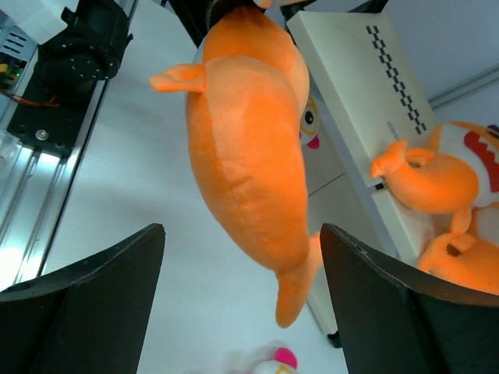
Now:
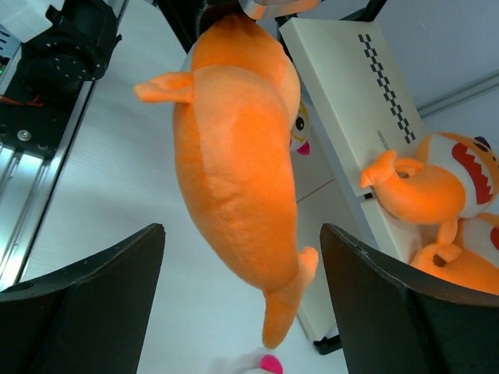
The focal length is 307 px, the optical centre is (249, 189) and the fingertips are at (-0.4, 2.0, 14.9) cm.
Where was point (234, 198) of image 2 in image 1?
[246, 181]
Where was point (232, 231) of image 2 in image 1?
[245, 212]
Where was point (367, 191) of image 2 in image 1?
[378, 181]
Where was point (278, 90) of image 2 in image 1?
[287, 79]
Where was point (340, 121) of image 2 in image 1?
[349, 113]
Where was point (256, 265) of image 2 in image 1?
[269, 245]
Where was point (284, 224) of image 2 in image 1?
[295, 206]
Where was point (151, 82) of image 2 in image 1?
[165, 74]
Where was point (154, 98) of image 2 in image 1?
[168, 88]
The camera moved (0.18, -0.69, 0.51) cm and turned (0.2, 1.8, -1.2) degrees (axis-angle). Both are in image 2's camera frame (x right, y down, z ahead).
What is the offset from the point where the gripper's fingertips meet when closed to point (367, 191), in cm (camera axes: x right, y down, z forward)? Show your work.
In image 1: (378, 181)
Lens distortion: small
Without the rotation = (378, 181) rotated by (-0.2, -1.8, 1.2) degrees = (367, 185)
Parallax in y = 185 - 191 = -6 px, too small to triangulate
Estimated depth ~ 36.5 cm
Right of the camera = (x - centre x) * depth / focal length = (367 - 249) * 36.5 / 307 = 14.0 cm
Down from the camera = (y - centre y) * depth / focal length = (191 - 189) * 36.5 / 307 = 0.2 cm
From the fingertips = (right, down, depth) - fingertips = (14.0, 0.2, 36.5) - (-0.4, 2.0, 14.9) = (14.4, -1.8, 21.6) cm
If I closed now, would that point be between the fingertips? no
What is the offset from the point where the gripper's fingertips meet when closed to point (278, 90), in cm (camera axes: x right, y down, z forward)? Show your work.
In image 1: (287, 79)
Lens distortion: small
Without the rotation = (287, 79) rotated by (-0.2, -1.8, 1.2) degrees = (279, 81)
Parallax in y = 81 - 90 = -9 px, too small to triangulate
Estimated depth ~ 18.7 cm
Right of the camera = (x - centre x) * depth / focal length = (278 - 249) * 18.7 / 307 = 1.8 cm
Down from the camera = (y - centre y) * depth / focal length = (90 - 189) * 18.7 / 307 = -6.0 cm
From the fingertips = (right, down, depth) - fingertips = (1.8, -6.0, 18.7) - (-0.4, 2.0, 14.9) = (2.2, -8.0, 3.8) cm
If I closed now, would that point be between the fingertips? no
